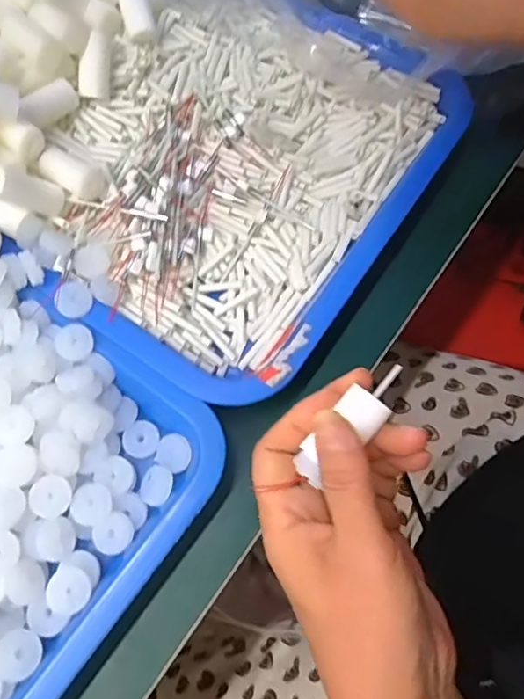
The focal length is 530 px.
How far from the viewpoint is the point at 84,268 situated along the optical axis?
31.5 cm

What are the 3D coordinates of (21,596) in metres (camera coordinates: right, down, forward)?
(-0.115, 0.118, 0.252)

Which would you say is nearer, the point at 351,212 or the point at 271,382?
the point at 271,382

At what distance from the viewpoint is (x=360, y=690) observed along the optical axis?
207mm

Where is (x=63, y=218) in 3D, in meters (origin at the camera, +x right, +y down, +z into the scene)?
(-0.125, -0.082, 0.325)

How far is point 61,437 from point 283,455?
117 mm

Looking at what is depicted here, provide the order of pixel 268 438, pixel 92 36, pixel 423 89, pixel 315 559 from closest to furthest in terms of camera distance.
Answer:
pixel 315 559, pixel 268 438, pixel 92 36, pixel 423 89

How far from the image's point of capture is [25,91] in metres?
0.326

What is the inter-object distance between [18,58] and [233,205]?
0.158 meters

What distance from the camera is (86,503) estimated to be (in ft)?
0.899

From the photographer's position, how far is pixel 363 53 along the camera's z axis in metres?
0.393

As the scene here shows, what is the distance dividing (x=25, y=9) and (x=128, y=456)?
0.965 feet

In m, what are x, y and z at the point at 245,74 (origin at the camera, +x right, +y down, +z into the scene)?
(-0.012, -0.195, 0.372)

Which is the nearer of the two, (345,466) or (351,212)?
(345,466)

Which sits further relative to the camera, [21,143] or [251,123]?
[251,123]

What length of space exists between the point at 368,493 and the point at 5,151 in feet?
0.907

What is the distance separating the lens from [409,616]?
206 millimetres

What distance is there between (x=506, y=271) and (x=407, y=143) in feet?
1.238

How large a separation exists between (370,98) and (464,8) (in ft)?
0.310

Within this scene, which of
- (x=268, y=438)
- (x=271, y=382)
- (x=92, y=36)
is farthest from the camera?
(x=92, y=36)

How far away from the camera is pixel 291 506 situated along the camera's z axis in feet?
0.784

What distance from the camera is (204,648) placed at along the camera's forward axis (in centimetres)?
58.2

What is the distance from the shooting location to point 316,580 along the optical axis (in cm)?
21.9
